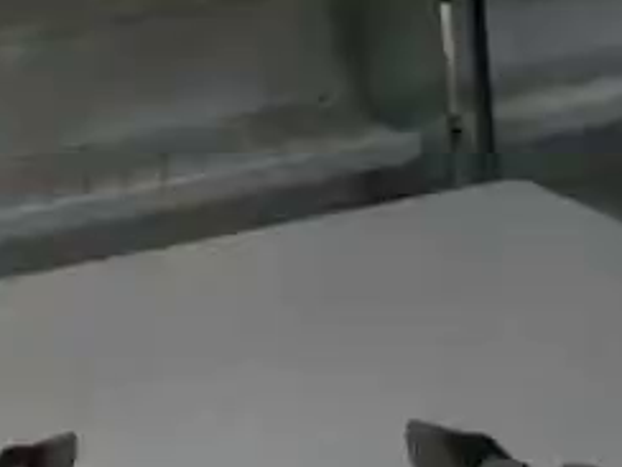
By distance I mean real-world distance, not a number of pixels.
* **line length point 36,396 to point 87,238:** 3.6 feet
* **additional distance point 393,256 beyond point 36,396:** 0.5 feet
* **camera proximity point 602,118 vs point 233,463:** Point 233,463
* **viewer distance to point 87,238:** 4.9 feet
